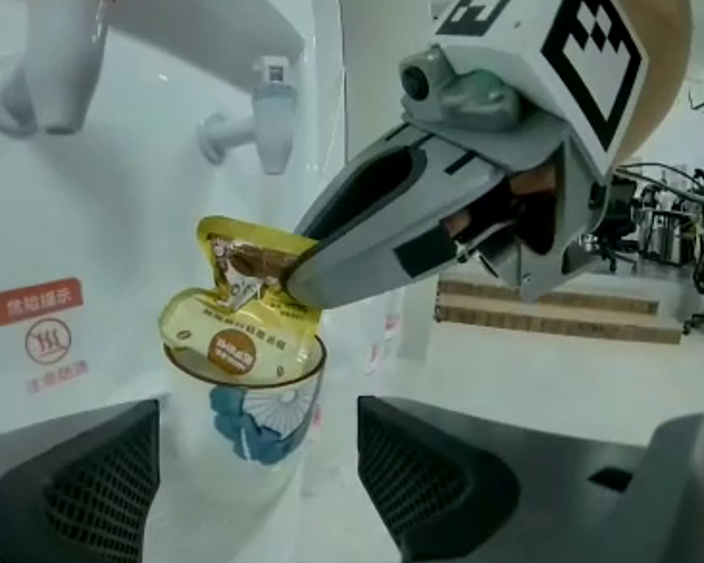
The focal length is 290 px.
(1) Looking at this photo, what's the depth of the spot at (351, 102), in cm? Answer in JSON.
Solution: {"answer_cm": 128.3}
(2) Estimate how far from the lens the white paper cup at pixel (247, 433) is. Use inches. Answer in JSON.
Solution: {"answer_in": 4.0}
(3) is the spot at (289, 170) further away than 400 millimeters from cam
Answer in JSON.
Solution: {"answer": false}
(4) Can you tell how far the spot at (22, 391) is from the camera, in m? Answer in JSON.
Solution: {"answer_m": 0.061}
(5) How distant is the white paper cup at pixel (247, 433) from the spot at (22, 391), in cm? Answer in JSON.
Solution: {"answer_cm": 9.3}
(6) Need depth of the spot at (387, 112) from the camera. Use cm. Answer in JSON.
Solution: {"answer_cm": 125.7}
